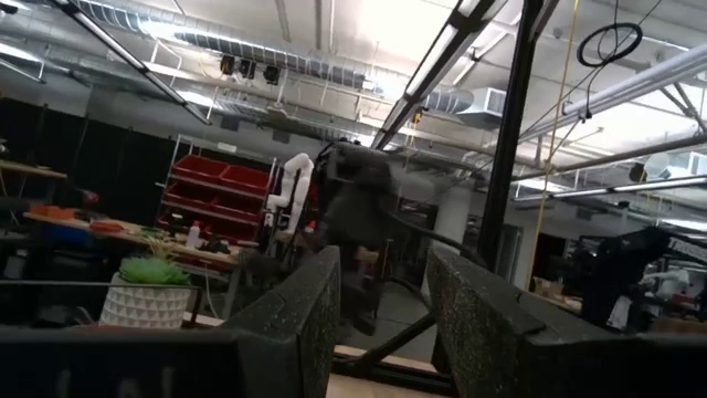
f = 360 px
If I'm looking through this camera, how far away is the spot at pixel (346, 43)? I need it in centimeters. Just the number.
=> 338.9
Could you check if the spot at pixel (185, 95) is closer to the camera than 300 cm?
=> No
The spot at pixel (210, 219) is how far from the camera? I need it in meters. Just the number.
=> 3.451
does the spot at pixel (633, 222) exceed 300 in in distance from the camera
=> No
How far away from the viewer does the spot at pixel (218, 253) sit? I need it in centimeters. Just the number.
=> 282.6
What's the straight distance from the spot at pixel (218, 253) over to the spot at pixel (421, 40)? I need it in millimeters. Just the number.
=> 2494
